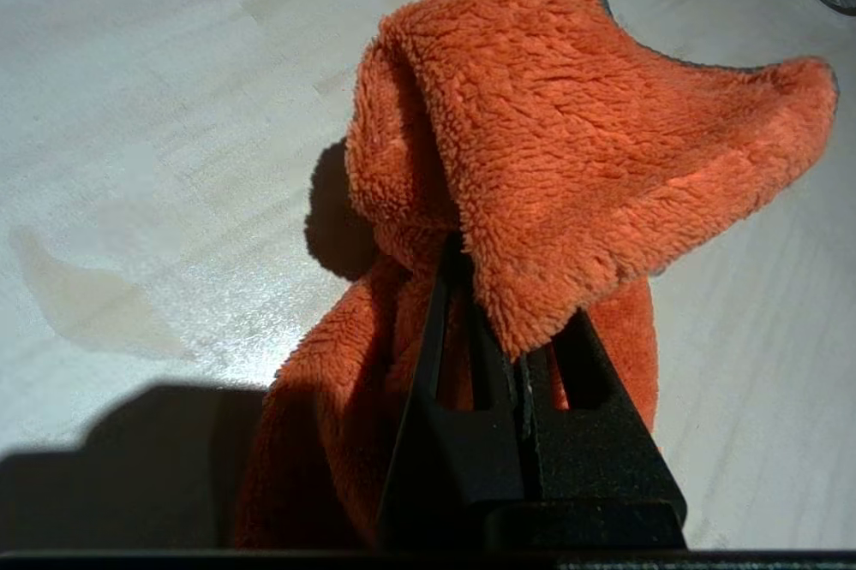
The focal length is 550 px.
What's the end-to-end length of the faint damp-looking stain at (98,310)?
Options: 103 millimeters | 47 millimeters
47 millimeters
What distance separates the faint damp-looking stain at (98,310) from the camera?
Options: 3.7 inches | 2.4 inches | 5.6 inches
5.6 inches
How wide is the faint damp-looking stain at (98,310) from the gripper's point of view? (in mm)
20 millimeters
